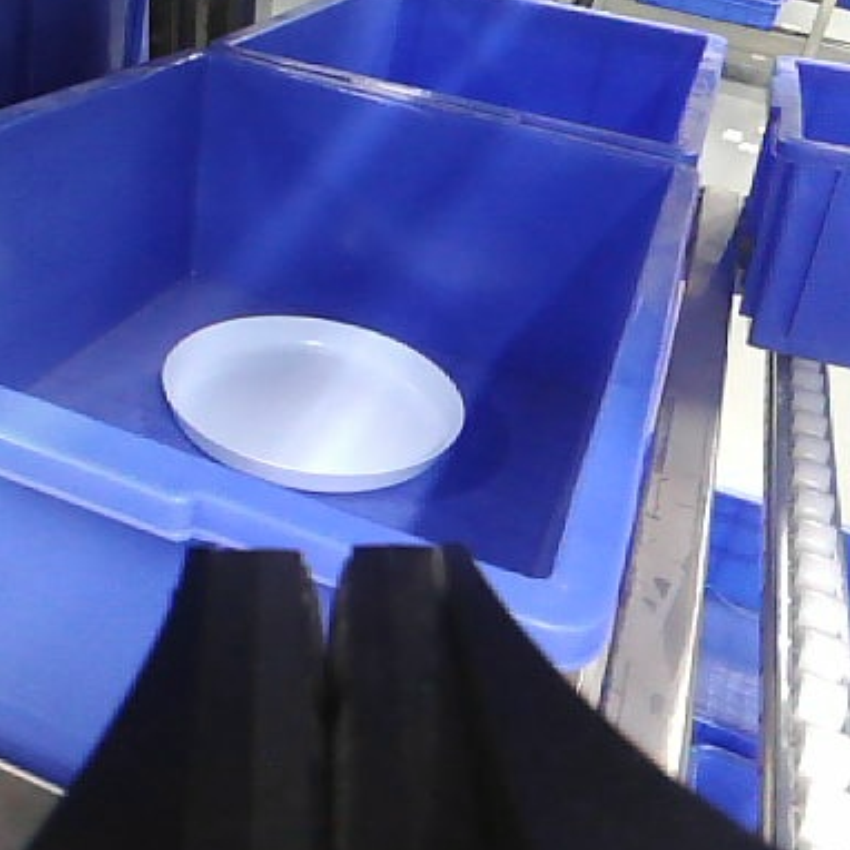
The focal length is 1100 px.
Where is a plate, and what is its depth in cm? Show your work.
Pixel: (312, 399)
Endpoints: (161, 371), (456, 436)
Size in the image = √((456 − 161)² + (436 − 371)²) = 302 px
Real size ≈ 17.8 cm
Depth = focal length × real size ÷ size in the image = 1100 × 17.8 ÷ 302 = 64.8 cm
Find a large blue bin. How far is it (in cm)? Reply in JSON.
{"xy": [32, 495], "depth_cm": 34.9}
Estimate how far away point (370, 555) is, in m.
0.114
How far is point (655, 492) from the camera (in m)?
0.631
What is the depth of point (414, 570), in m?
0.111
